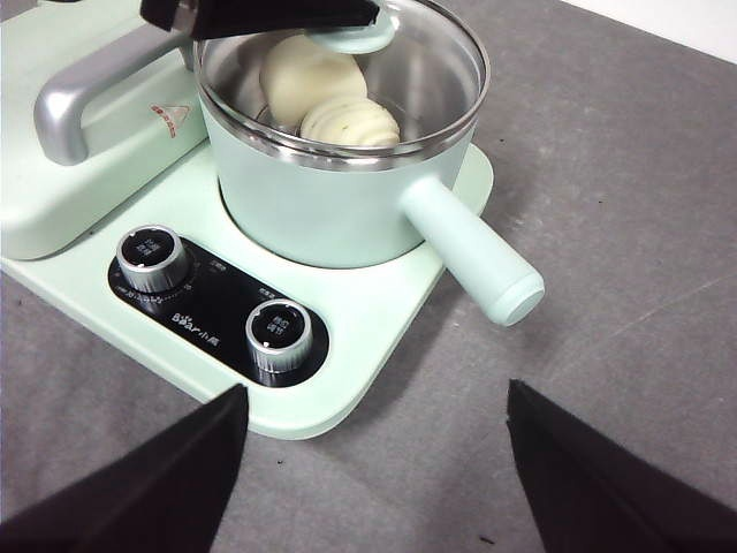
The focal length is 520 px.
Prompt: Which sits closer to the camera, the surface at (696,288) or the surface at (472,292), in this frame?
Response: surface at (472,292)

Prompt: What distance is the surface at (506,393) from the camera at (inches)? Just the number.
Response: 13.1

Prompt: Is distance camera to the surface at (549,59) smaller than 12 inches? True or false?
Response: False

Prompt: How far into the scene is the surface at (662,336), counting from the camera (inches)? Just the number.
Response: 14.5

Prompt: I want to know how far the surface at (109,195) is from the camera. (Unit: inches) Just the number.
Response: 12.0

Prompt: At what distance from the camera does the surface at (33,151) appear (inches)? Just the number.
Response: 11.4

